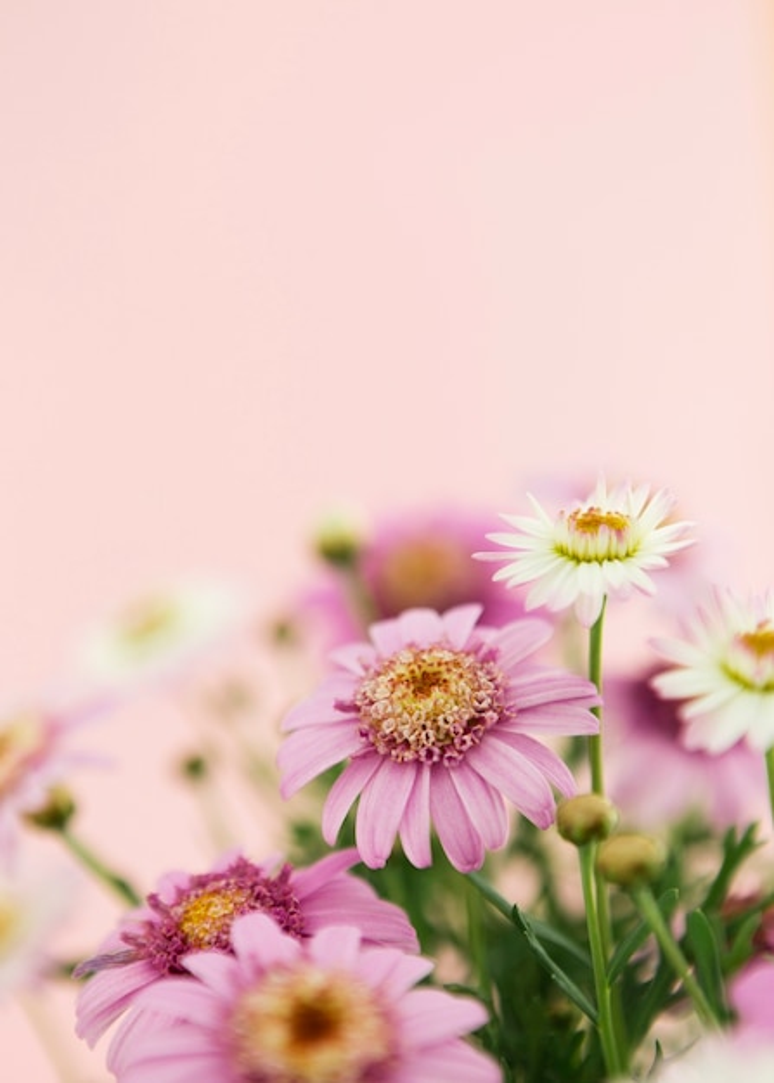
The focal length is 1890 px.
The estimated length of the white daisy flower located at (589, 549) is 2.8 cm.
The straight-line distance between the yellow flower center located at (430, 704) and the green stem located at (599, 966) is 4.3 cm.
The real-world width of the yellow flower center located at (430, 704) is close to 2.1 cm.
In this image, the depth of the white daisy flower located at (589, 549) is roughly 26.2 cm.
